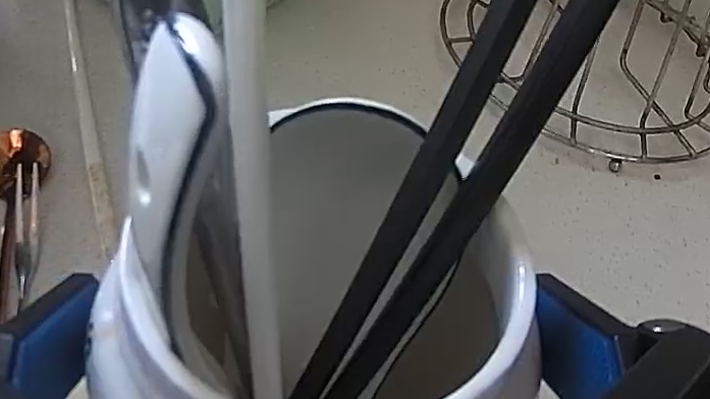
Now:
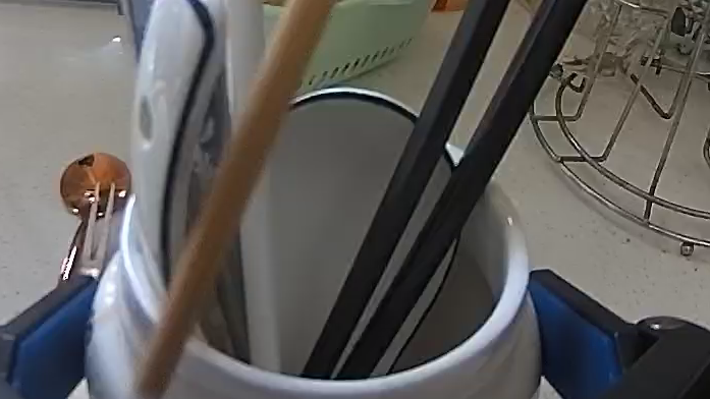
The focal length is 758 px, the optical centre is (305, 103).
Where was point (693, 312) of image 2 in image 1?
[630, 231]
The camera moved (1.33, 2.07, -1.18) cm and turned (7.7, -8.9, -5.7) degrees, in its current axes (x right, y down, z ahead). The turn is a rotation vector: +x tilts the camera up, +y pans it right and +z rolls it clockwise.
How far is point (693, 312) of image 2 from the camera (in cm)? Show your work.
Same point in image 1: (630, 231)
Lens distortion: too large to triangulate
Estimated depth ~ 27.3 cm
